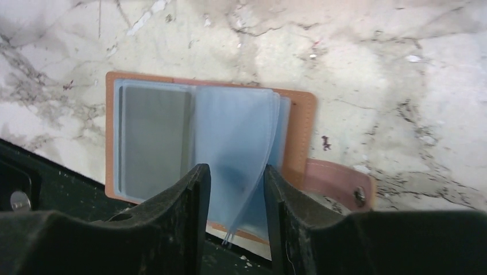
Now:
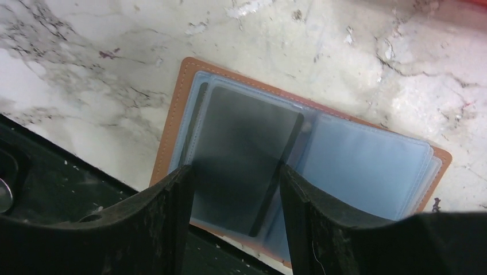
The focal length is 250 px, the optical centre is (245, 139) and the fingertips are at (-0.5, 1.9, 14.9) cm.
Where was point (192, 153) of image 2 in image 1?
[124, 143]
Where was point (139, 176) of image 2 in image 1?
[101, 172]
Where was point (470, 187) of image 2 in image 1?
[349, 117]
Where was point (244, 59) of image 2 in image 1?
[144, 62]
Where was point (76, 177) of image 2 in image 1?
[67, 182]
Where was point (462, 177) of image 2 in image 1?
[337, 110]
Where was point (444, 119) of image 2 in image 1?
[302, 61]
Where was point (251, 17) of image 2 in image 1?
[141, 30]
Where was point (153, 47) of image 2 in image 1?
[90, 73]
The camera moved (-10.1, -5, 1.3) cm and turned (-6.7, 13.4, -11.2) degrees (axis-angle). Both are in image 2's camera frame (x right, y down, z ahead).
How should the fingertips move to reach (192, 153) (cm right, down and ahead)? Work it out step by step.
In image 1: (124, 143)
Lens distortion: small
Corrected for the turn = (124, 143) rotated by (6.7, -13.4, 11.2) degrees = (44, 78)
Disparity in x = 44 - 192 = -148 px
Pixels from centre = 44 - 245 = -201 px
Depth = (focal length * move right - pixels from centre * move ahead) / disparity = (250 * (-10.1) - (-201) * 1.3) / (-148) = (-2525 - (-261.3)) / (-148) = -2263.7 / (-148) = 15.3 cm
Right of the camera = (x - centre x) * depth / focal length = (192 - 245) * 15.3 / 250 = -3.2 cm
Down from the camera = (y - centre y) * depth / focal length = (153 - 139) * 15.3 / 250 = 0.9 cm
From the fingertips = (right, down, depth) - fingertips = (-3.2, 0.9, 15.3) - (-0.5, 1.9, 14.9) = (-2.7, -1.0, 0.4) cm
Between the fingers? maybe
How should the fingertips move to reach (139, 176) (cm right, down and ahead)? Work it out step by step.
In image 1: (101, 172)
Lens distortion: small
Corrected for the turn = (101, 172) rotated by (6.7, -13.4, 11.2) degrees = (8, 106)
Disparity in x = 8 - 139 = -131 px
Pixels from centre = 8 - 245 = -237 px
Depth = (focal length * move right - pixels from centre * move ahead) / disparity = (250 * (-10.1) - (-237) * 1.3) / (-131) = (-2525 - (-308.1)) / (-131) = -2216.9 / (-131) = 16.9 cm
Right of the camera = (x - centre x) * depth / focal length = (139 - 245) * 16.9 / 250 = -7.2 cm
Down from the camera = (y - centre y) * depth / focal length = (176 - 139) * 16.9 / 250 = 2.5 cm
From the fingertips = (right, down, depth) - fingertips = (-7.2, 2.5, 16.9) - (-0.5, 1.9, 14.9) = (-6.7, 0.6, 2.0) cm
Between the fingers? no
